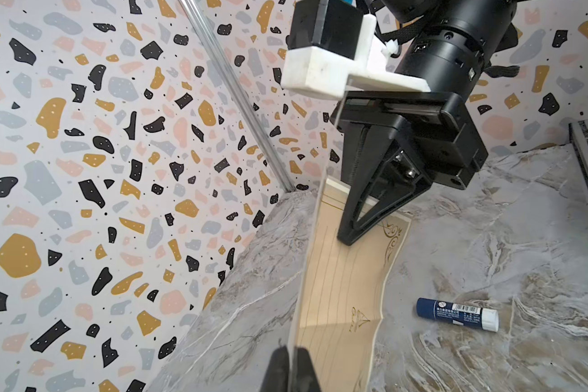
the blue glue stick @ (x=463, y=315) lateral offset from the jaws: right: 9.0 inches
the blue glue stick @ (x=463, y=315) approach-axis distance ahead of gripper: 9.0 inches
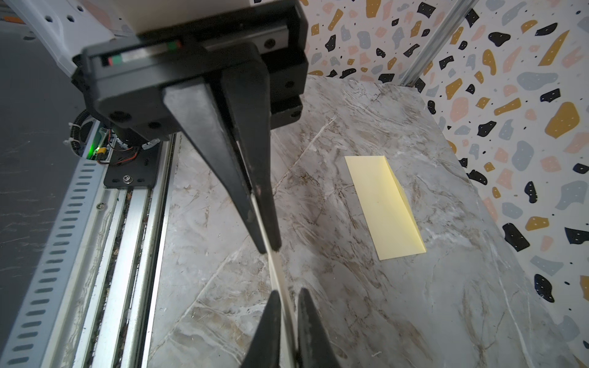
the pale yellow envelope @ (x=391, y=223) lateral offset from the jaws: right: 8.4 inches
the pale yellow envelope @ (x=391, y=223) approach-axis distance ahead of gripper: 11.0 inches
